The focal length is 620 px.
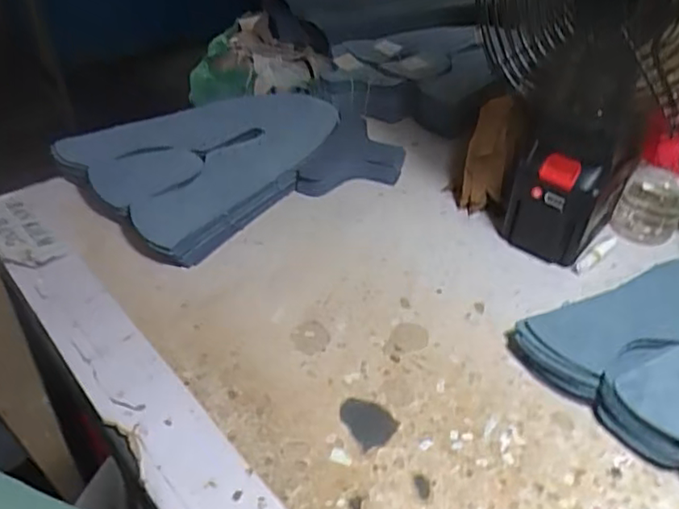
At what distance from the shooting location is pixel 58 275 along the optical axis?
546 millimetres

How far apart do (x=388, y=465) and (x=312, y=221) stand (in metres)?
0.29

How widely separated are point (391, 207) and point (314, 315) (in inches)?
7.20

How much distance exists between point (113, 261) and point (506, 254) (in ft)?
1.20

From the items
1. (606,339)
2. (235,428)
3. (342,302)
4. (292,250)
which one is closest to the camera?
(235,428)

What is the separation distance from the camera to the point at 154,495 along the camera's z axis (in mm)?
391

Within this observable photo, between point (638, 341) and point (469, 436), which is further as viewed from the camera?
point (638, 341)

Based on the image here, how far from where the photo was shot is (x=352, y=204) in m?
0.65

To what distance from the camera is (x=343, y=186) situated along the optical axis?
2.168 feet

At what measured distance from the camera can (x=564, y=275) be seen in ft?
1.88

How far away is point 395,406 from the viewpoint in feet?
1.48

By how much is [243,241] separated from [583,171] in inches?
12.35

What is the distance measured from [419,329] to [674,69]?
0.28 m

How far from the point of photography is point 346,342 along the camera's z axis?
497 mm

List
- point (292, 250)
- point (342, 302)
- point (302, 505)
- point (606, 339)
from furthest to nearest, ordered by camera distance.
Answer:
point (292, 250), point (342, 302), point (606, 339), point (302, 505)

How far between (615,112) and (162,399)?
410 mm

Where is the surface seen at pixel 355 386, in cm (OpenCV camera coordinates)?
(1.2, 9.9, 46.4)

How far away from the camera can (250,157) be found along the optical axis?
666 mm

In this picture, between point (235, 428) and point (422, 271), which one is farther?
point (422, 271)

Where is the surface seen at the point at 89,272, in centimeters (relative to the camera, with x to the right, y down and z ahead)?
(-22.4, 1.6, 55.5)

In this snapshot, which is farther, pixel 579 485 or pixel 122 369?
pixel 122 369

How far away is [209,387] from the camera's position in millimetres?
457

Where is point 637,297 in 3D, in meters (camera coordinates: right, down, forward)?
(0.248, 0.036, 0.517)
